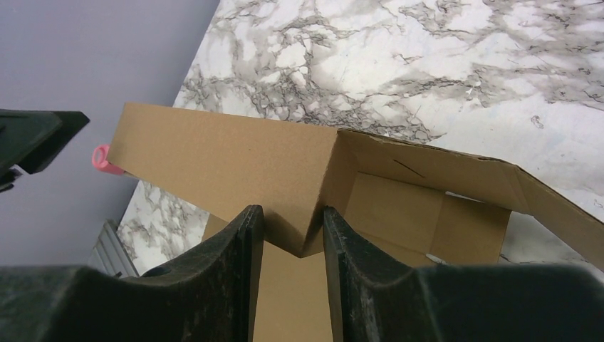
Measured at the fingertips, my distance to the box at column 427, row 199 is 0.175 m.
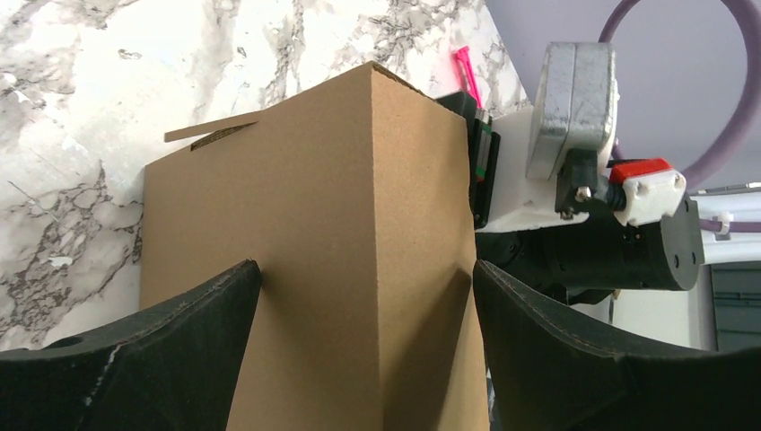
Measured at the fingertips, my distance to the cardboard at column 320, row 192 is 0.036 m.
